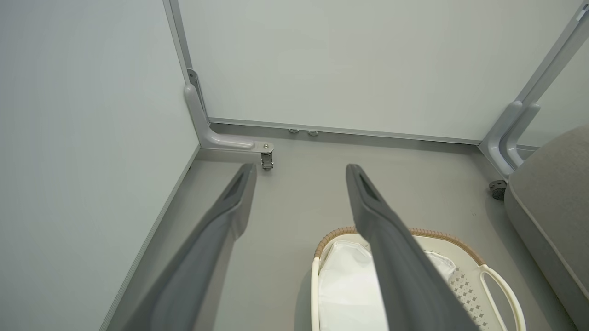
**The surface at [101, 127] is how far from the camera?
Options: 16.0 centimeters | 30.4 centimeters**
30.4 centimeters

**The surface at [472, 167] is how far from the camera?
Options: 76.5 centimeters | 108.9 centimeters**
76.5 centimeters

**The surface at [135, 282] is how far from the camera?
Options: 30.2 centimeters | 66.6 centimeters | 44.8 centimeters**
44.8 centimeters

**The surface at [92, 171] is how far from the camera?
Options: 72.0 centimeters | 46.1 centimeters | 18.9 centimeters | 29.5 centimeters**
29.5 centimeters

